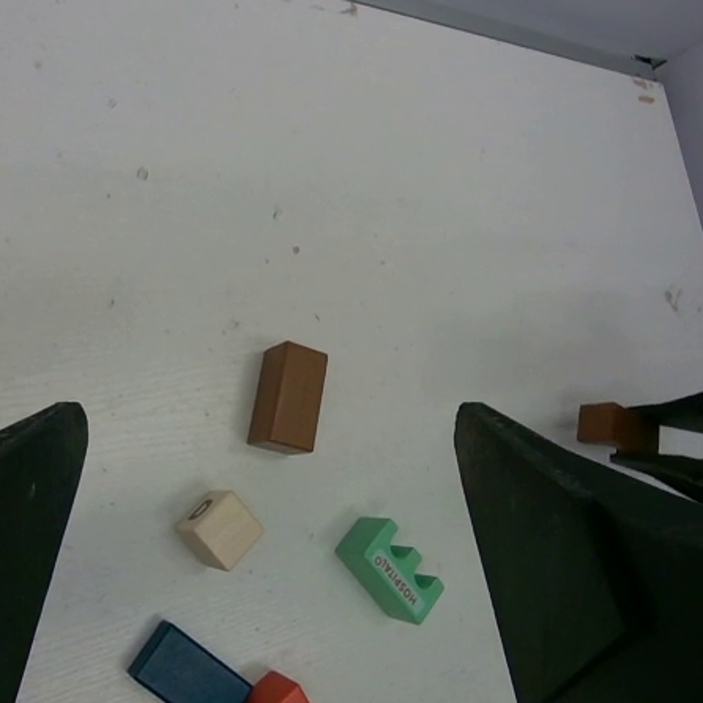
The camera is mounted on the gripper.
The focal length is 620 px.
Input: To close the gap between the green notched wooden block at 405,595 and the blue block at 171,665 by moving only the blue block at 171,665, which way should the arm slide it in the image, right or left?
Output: right
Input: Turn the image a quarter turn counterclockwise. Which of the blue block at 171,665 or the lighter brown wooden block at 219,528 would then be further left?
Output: the lighter brown wooden block
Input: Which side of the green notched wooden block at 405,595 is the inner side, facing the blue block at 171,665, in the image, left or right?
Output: left
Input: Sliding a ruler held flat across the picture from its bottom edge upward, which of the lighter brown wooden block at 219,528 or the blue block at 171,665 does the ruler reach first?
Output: the blue block
